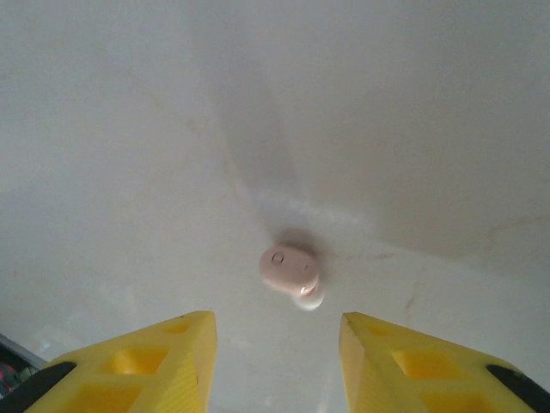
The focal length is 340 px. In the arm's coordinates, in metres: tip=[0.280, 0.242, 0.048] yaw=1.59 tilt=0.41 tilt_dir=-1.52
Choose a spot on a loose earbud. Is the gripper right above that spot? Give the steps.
Loose earbud: pixel (290, 268)
Where the gripper would land: (307, 275)
Offset right in the image ≈ -0.006 m
Offset up in the image ≈ 0.000 m
Image right, in the arm's axes = (cos(yaw), sin(yaw)) = (cos(1.59), sin(1.59)) = (-0.019, 1.000)
Image up, in the arm's axes = (-sin(yaw), cos(yaw)) = (-1.000, -0.019)
Move = offset right · image right + offset up · image up = -0.006 · (-0.019, 1.000) + 0.000 · (-1.000, -0.019) = (0.000, -0.006) m
Goal = tip + move = (0.280, 0.242) + (0.000, -0.006) = (0.280, 0.236) m
Distance to move = √(0.000² + (-0.006)²) = 0.006 m
Lined up (within 0.02 m)? 0.006 < 0.02, so yes
